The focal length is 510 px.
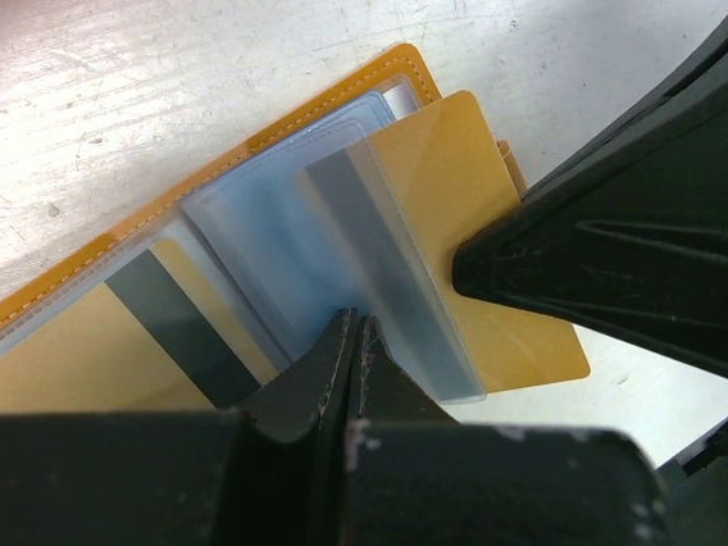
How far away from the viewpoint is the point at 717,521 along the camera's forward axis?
26.2cm

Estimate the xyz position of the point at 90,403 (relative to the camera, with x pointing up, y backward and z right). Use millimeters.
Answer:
(-30, -118, -64)

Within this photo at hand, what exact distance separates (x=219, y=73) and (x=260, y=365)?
78mm

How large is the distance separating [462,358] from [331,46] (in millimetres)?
96

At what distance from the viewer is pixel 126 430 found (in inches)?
1.32

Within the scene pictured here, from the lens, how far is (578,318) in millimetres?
117

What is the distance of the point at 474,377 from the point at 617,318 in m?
0.046

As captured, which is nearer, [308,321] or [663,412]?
[308,321]

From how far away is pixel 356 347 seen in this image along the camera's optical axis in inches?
4.47

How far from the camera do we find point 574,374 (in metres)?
0.135

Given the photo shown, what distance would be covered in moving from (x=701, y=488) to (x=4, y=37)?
33.5 cm

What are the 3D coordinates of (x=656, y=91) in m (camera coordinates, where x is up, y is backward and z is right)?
(0.040, -0.109, 0.065)

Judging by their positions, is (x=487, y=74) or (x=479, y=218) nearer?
(x=479, y=218)

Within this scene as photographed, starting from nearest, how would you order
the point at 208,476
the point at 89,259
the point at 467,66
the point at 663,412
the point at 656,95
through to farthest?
1. the point at 208,476
2. the point at 656,95
3. the point at 89,259
4. the point at 467,66
5. the point at 663,412

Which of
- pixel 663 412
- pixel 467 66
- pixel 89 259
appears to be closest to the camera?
pixel 89 259

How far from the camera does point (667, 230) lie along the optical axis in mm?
99

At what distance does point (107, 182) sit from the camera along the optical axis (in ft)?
0.416

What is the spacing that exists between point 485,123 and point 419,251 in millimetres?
38

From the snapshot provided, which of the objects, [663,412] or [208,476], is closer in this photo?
[208,476]

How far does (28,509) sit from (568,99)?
189 mm

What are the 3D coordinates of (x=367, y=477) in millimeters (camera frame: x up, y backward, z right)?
(-13, -31, 0)

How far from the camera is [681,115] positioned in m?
0.088

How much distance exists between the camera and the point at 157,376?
12.3 cm
